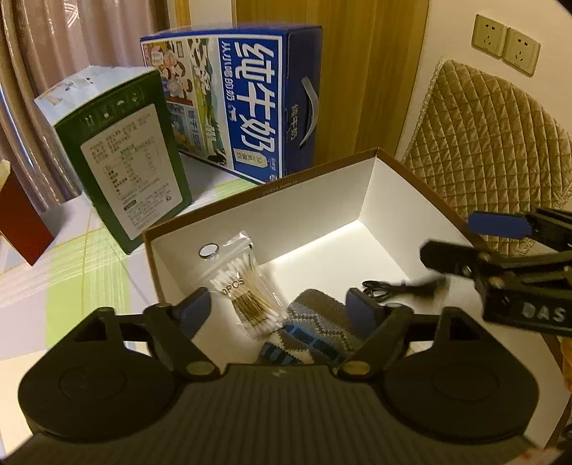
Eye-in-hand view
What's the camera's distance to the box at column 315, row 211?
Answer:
28.7 cm.
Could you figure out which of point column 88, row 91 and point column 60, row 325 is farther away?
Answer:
Point column 60, row 325.
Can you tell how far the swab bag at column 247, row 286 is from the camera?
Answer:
23.7 cm.
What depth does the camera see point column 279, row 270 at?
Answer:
30.5 cm.
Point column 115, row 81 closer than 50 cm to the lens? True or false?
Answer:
True.
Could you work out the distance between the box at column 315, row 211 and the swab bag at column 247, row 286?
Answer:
11.0 cm.
